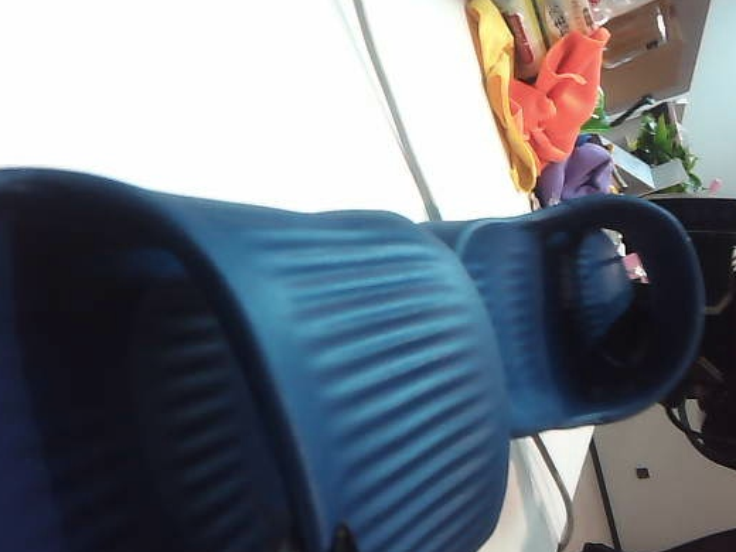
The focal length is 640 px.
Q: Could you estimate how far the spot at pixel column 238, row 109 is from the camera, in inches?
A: 11.4
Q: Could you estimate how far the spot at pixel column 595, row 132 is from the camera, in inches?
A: 35.6
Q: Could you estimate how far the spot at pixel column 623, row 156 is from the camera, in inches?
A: 50.9
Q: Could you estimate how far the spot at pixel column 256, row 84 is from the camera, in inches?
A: 12.2
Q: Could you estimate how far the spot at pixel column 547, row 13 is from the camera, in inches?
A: 30.8
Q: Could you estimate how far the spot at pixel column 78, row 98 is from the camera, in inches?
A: 8.1
